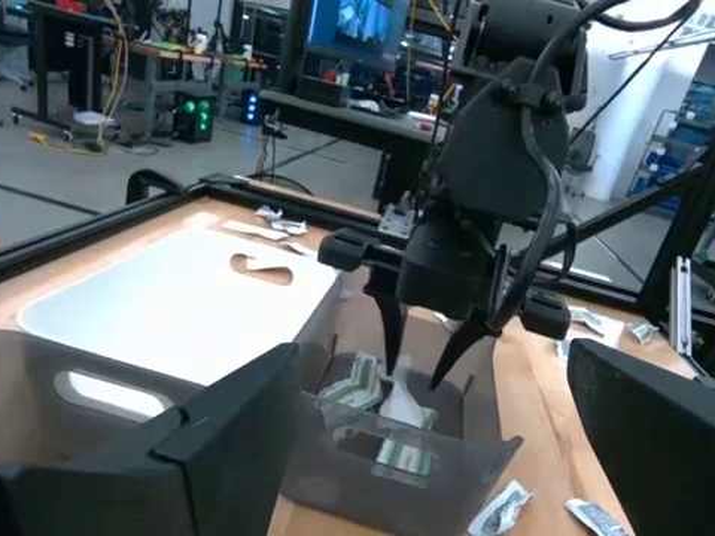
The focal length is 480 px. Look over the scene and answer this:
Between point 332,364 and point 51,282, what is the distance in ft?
0.852

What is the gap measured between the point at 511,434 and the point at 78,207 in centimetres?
272.8

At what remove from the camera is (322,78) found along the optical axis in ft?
3.689

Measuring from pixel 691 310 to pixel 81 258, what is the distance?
780mm

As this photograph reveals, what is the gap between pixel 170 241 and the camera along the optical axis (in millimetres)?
404

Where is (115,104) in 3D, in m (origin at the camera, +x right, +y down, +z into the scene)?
(-1.867, -1.262, 3.841)

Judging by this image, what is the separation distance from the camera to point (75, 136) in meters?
3.497

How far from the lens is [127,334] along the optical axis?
28.5cm

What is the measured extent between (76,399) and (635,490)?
261 mm

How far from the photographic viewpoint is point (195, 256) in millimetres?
402

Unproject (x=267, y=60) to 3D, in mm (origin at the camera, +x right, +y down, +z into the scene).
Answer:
(-843, -1961, 4616)

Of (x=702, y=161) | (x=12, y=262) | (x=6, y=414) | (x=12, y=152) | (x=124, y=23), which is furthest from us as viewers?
(x=124, y=23)

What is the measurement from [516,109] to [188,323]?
0.753 ft

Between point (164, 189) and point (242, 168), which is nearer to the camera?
point (164, 189)

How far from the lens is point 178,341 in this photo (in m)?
0.291

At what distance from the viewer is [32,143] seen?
11.112 feet

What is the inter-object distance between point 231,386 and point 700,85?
187.47 inches

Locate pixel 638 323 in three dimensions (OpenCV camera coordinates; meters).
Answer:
(0.408, 0.081, 0.673)

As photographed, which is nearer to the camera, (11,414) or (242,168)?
(11,414)

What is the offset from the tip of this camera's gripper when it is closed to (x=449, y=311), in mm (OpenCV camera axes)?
(36, 5, 167)

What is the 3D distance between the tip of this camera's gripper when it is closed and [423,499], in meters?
0.177

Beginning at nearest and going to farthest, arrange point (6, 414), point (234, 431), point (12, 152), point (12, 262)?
1. point (234, 431)
2. point (6, 414)
3. point (12, 262)
4. point (12, 152)

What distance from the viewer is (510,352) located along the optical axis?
1.677ft

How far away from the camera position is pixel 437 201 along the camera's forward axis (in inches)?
11.42

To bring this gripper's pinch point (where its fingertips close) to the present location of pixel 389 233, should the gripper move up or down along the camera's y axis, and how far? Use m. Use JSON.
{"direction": "up", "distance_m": 0.074}

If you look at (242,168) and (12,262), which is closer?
(12,262)

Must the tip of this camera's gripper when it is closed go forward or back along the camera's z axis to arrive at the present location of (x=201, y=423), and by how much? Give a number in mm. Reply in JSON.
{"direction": "back", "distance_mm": 39}
